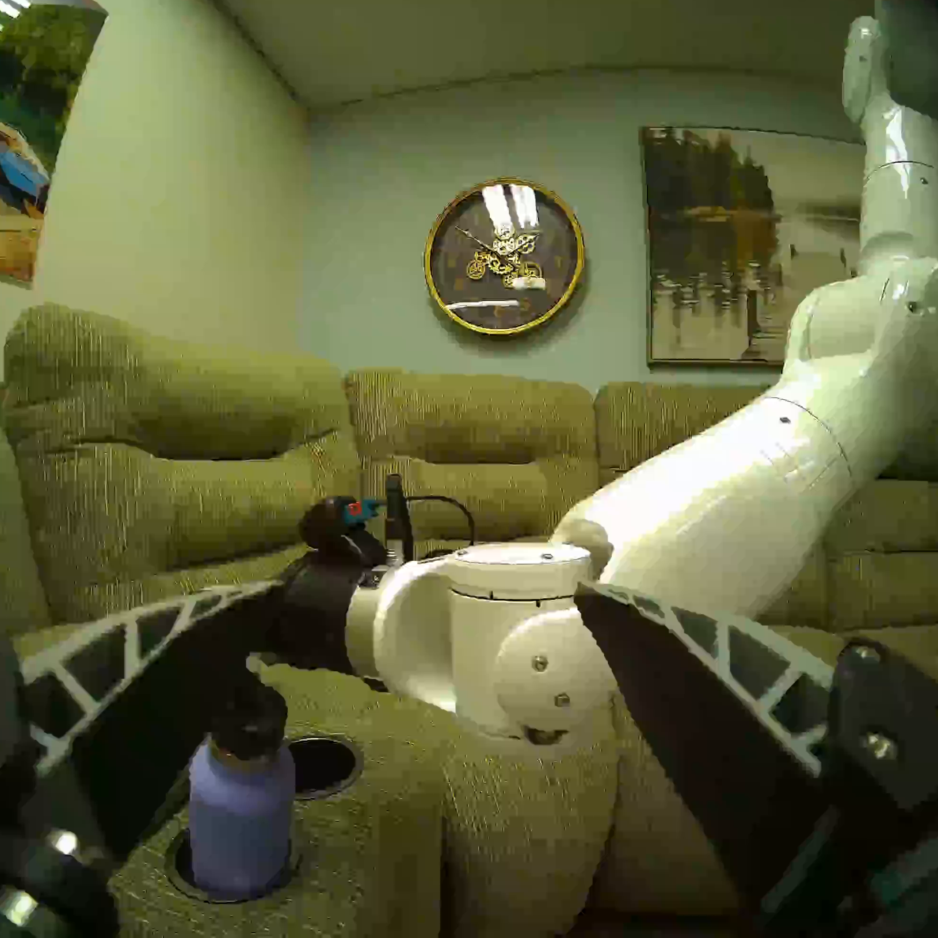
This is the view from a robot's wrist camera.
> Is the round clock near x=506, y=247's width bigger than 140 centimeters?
no
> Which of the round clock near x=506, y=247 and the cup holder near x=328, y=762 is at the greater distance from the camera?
The round clock is deeper.
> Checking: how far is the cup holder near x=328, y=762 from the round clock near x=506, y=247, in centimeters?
approx 171.4 centimeters
